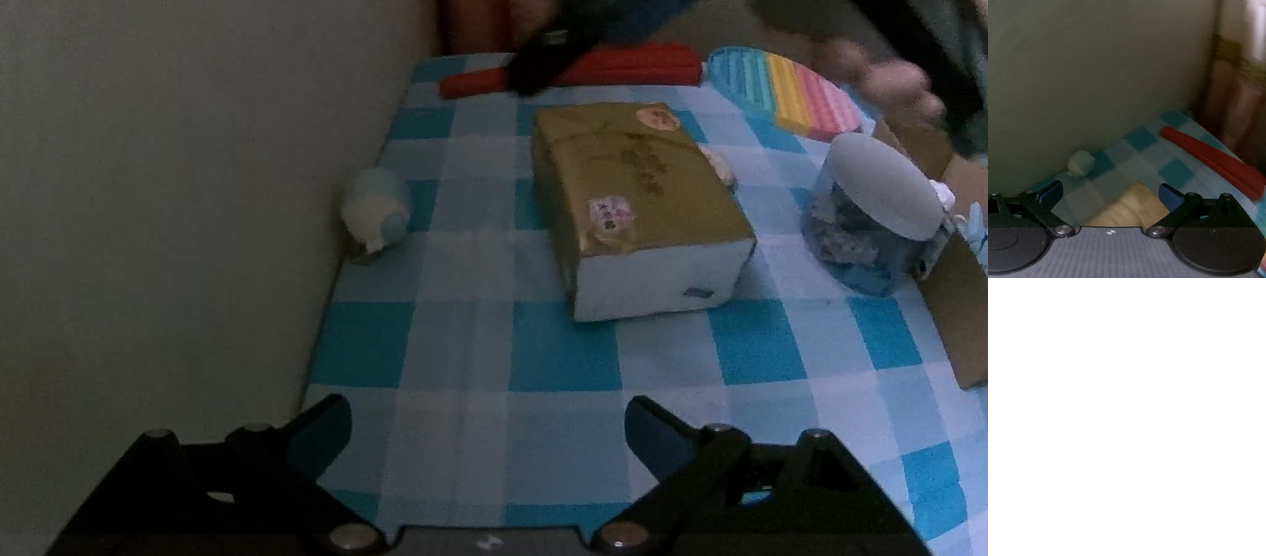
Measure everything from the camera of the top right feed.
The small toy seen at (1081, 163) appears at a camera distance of 26.2 cm.
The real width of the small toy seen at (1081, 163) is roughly 5.5 cm.
